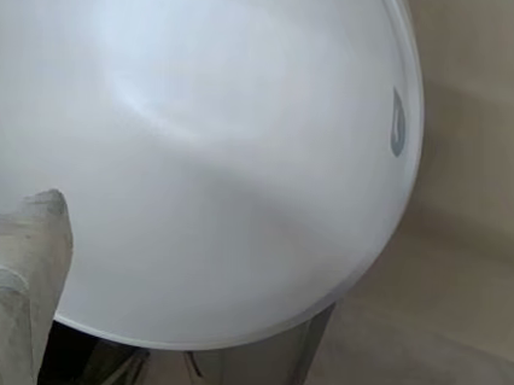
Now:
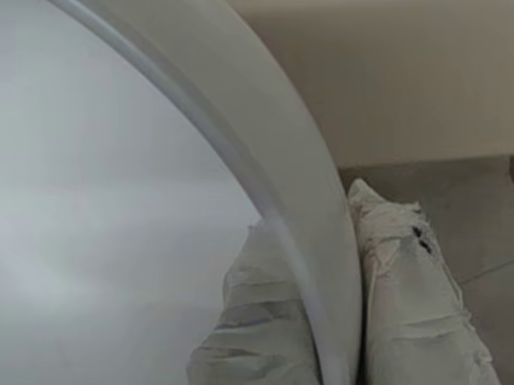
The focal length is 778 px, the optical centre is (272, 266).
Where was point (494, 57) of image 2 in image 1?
out of view
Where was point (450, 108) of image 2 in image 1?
out of view
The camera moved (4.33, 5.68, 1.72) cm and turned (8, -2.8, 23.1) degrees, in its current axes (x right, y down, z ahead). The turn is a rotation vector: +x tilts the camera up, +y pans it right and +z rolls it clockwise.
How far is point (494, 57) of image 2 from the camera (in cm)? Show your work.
Same point in image 1: out of view, so can't triangulate
Depth by eye ≈ 19.9 cm
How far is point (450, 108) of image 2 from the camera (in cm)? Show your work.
Same point in image 1: out of view, so can't triangulate
Depth by eye ≈ 20.7 cm
